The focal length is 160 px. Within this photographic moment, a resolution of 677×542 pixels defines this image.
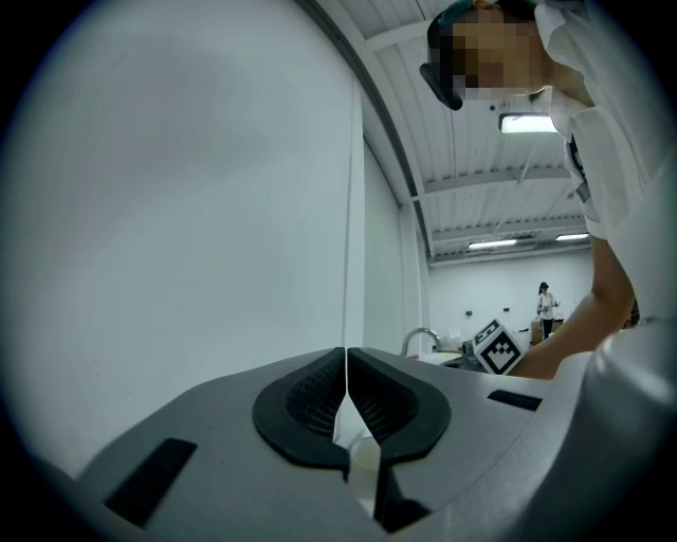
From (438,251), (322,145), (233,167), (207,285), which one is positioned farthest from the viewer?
(438,251)

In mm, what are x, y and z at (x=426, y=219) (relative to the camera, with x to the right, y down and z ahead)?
(1543, -917, 2586)

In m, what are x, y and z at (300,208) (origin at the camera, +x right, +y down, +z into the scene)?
(-0.064, -0.102, 0.245)

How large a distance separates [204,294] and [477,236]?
4268mm

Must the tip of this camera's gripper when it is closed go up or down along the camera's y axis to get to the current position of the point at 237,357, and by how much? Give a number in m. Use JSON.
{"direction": "down", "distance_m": 0.038}

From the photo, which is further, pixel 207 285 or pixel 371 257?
pixel 371 257

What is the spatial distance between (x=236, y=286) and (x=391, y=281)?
1.373m

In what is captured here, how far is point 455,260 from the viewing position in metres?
4.016

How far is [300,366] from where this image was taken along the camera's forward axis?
0.077m

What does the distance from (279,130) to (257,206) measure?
0.516 ft

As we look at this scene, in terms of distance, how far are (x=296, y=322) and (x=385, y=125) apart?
1.863 m

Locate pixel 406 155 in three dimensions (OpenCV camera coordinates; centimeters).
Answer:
(71.0, -124.5, 142.3)

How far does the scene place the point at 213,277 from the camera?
131 mm

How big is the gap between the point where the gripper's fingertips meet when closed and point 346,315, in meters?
0.216

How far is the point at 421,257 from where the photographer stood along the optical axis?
9.196ft

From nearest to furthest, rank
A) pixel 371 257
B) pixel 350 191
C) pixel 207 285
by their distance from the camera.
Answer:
1. pixel 207 285
2. pixel 350 191
3. pixel 371 257

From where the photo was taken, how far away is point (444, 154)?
1.482 m

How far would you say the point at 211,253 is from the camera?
13.0 centimetres

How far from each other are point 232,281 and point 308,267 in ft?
0.395

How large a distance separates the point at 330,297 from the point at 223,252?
0.193 m

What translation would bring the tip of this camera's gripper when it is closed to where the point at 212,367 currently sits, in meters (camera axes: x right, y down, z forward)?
(-0.132, 0.040, 0.005)

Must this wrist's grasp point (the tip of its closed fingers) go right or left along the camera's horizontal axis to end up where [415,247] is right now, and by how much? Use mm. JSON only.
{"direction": "right", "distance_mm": 955}

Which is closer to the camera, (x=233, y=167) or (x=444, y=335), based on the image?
(x=233, y=167)

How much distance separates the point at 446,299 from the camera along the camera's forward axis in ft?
13.483

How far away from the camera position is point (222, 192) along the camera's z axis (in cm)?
14.0

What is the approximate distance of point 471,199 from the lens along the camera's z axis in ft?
7.039

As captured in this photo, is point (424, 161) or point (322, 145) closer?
point (322, 145)
